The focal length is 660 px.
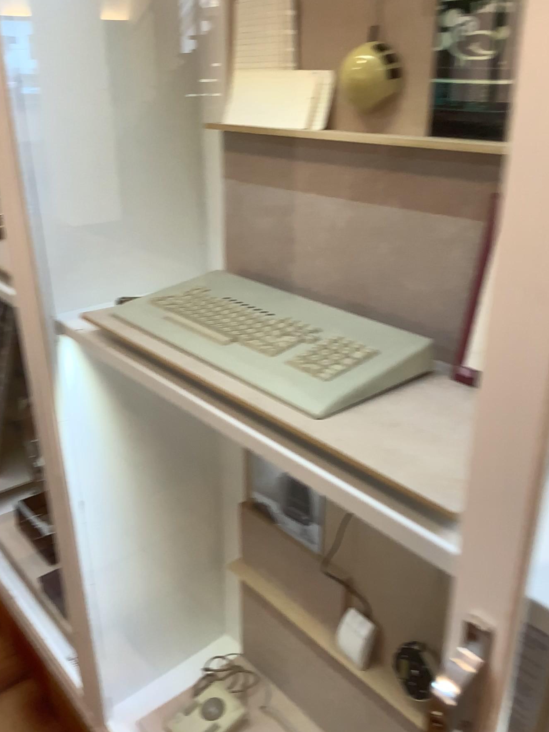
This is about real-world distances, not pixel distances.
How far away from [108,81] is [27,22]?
0.16 m

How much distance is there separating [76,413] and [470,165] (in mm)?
861

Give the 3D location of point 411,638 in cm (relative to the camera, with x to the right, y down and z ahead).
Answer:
(24, 48, 117)

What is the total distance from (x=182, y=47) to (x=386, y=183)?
500mm

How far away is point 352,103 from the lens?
2.97ft

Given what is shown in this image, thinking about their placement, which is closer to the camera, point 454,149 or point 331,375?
point 454,149

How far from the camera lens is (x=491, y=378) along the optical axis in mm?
481

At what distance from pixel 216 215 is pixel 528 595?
3.01 ft

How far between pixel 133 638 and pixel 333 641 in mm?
873

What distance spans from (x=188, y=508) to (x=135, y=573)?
0.71 feet

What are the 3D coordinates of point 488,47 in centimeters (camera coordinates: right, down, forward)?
(25, -38, 77)

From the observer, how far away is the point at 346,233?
990 millimetres

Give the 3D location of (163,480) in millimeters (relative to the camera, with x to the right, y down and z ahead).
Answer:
(-218, 226, 1307)

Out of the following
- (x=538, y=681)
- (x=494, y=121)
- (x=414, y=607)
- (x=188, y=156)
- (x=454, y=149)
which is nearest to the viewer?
(x=454, y=149)

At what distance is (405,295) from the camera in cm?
94

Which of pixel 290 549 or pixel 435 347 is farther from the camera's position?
pixel 290 549

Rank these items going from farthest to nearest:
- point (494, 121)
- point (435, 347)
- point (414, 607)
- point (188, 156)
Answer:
point (188, 156), point (414, 607), point (435, 347), point (494, 121)

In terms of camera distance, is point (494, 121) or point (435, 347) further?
point (435, 347)

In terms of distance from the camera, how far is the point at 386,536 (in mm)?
947

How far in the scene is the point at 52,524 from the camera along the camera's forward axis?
4.36 feet

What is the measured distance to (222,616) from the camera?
5.14 feet

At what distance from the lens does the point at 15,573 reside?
79.1 inches

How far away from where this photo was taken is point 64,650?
1.71 meters
